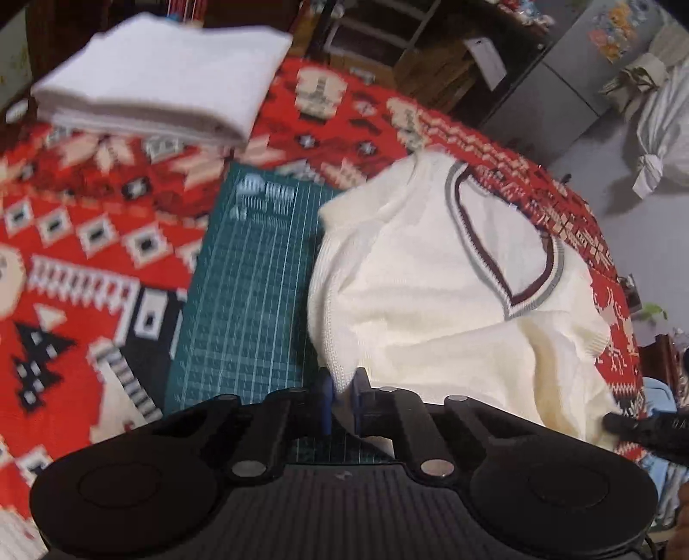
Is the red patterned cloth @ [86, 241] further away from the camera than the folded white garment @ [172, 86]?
no
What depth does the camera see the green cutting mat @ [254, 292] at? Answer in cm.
20.5 centimeters
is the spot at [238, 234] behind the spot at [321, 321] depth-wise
yes
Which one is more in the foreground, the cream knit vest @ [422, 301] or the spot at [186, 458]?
the spot at [186, 458]
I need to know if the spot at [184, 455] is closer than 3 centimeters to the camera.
no
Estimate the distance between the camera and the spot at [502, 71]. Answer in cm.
113.0 centimeters
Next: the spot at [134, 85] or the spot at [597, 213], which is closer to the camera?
the spot at [134, 85]
